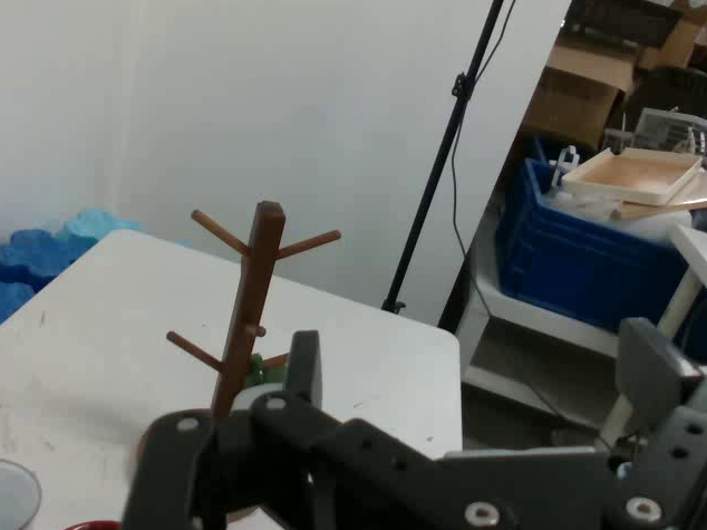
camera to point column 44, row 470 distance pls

25.5 in

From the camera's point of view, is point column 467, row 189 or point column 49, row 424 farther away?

point column 467, row 189

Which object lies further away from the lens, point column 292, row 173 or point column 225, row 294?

point column 292, row 173

